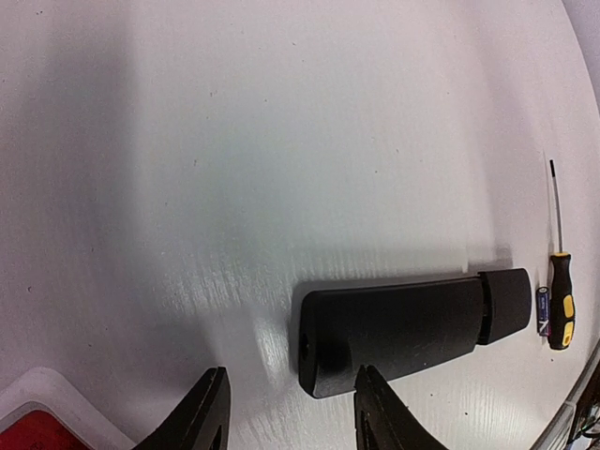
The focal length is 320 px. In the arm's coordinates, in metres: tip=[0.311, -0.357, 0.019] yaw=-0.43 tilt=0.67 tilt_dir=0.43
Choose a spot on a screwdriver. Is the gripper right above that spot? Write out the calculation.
Screwdriver: at (561, 292)
Where the gripper would land: (275, 371)
Gap right in the picture ≈ 0.234 m
Gap up in the picture ≈ -0.002 m
Picture right, in the arm's axes = (cos(yaw), sin(yaw)) = (cos(-0.43), sin(-0.43)) = (0.909, -0.417)
Picture up, in the arm's axes = (-sin(yaw), cos(yaw)) = (0.417, 0.909)
Move = gap right × picture right + gap up × picture up = 0.234 × (0.909, -0.417) + (-0.002) × (0.417, 0.909) = (0.212, -0.099) m
New position = tip + move = (0.311, -0.357) + (0.212, -0.099) = (0.523, -0.456) m
Length of the move = √(0.212² + (-0.099)²) = 0.234 m
Lined up (within 0.02 m)? 0.234 ≥ 0.02, so no
